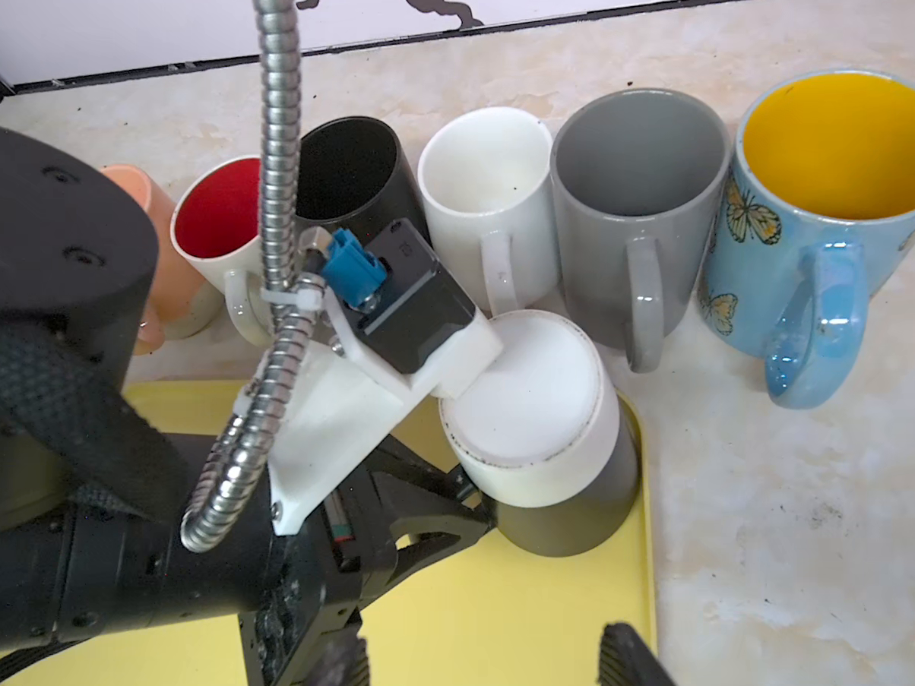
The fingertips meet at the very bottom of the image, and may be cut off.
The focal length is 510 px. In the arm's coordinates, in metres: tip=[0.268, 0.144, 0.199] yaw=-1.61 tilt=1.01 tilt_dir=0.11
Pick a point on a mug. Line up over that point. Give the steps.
Mug: pixel (531, 403)
Where the gripper would land: (561, 671)
Offset right in the picture ≈ 0.004 m
Offset up in the picture ≈ 0.085 m
Picture right, in the arm's axes = (cos(yaw), sin(yaw)) = (cos(-1.61), sin(-1.61)) = (-0.039, -0.999)
Picture up, in the arm's axes = (-sin(yaw), cos(yaw)) = (0.999, -0.039)
Move = offset right · picture right + offset up · picture up = 0.004 · (-0.039, -0.999) + 0.085 · (0.999, -0.039) = (0.085, -0.007) m
Goal = tip + move = (0.268, 0.144) + (0.085, -0.007) = (0.353, 0.137) m
Length of the move = √(0.085² + (-0.007)²) = 0.085 m
Lined up to begin with (within 0.02 m)? 0.085 ≥ 0.02, so no
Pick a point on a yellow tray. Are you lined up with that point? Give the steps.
Yellow tray: pixel (484, 601)
Where the gripper would land: (561, 671)
Offset right in the picture ≈ -0.038 m
Offset up in the picture ≈ 0.031 m
Picture right, in the arm's axes = (cos(yaw), sin(yaw)) = (cos(-1.61), sin(-1.61)) = (-0.039, -0.999)
Picture up, in the arm's axes = (-sin(yaw), cos(yaw)) = (0.999, -0.039)
Move = offset right · picture right + offset up · picture up = -0.038 · (-0.039, -0.999) + 0.031 · (0.999, -0.039) = (0.032, 0.037) m
Goal = tip + move = (0.268, 0.144) + (0.032, 0.037) = (0.300, 0.181) m
Length of the move = √(0.032² + 0.037²) = 0.049 m
Lined up (within 0.02 m)? 0.049 ≥ 0.02, so no
